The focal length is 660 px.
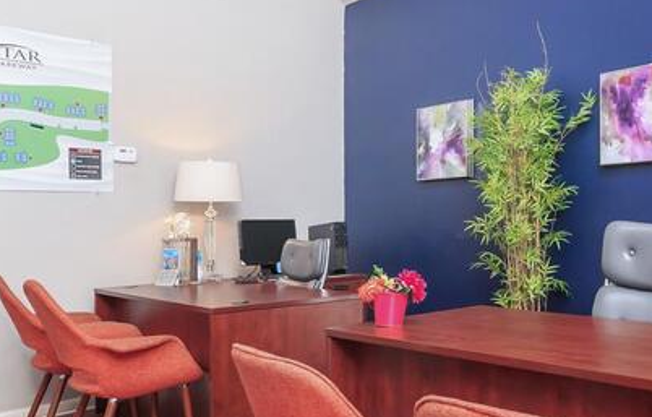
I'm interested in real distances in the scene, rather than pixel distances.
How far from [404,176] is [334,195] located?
2.26ft

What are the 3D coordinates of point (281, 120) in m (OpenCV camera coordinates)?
(-0.32, -0.65, 5.02)

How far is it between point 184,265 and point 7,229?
0.96m

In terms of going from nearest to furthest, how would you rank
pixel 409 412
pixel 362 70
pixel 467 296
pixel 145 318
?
pixel 409 412, pixel 145 318, pixel 467 296, pixel 362 70

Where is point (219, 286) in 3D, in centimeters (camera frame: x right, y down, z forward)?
(-60, 45, 386)

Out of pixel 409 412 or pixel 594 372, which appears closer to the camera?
pixel 594 372

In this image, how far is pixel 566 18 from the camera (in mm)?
3895

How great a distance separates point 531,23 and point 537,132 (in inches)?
34.6

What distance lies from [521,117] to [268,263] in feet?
6.46

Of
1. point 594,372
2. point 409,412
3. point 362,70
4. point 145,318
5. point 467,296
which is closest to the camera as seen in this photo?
point 594,372

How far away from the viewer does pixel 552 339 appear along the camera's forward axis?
172 cm

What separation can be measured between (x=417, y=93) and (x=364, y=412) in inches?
127

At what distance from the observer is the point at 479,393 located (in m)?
1.73

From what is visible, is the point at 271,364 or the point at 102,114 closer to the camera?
the point at 271,364

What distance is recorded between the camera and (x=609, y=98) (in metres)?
3.61

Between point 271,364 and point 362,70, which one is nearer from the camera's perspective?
point 271,364

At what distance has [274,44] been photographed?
197 inches

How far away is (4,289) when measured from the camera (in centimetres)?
314

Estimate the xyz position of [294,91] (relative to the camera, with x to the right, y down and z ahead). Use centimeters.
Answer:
(-23, -89, 510)

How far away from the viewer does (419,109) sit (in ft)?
15.8

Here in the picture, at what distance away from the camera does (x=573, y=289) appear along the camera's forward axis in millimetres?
3797

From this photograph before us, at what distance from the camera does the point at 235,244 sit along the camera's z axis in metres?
4.74

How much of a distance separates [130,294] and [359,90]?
2591 millimetres
